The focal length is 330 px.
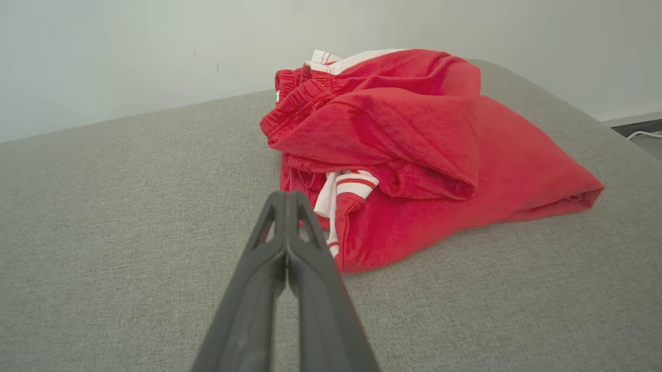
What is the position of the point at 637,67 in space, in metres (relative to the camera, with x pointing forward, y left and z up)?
(0.742, -0.680, 0.263)

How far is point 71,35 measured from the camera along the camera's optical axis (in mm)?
492

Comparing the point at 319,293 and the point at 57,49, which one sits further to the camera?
the point at 57,49

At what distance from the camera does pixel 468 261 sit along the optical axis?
210 millimetres

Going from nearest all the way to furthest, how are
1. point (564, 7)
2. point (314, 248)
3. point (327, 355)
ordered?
point (327, 355) < point (314, 248) < point (564, 7)

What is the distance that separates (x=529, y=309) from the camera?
186 mm

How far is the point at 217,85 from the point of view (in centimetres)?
59.4

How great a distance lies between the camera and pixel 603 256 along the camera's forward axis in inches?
8.28

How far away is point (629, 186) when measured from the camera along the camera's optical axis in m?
0.256

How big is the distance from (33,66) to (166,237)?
0.558 m

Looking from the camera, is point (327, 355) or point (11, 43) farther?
point (11, 43)

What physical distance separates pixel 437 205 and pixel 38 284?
286mm

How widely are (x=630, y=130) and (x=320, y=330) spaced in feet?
3.685

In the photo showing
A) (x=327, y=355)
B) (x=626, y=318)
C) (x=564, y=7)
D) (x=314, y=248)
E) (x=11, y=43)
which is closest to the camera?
(x=327, y=355)

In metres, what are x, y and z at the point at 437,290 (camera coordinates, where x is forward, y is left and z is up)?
(0.200, -0.061, -0.061)

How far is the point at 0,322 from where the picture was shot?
196mm

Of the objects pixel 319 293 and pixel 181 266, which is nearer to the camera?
pixel 319 293

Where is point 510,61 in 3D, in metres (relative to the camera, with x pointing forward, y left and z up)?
(0.672, -0.362, 0.253)

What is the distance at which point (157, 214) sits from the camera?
25.3 centimetres

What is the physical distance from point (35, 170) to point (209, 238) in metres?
0.264

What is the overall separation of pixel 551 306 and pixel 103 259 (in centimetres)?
28.7

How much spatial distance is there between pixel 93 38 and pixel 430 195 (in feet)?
2.012

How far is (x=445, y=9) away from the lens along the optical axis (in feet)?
1.913
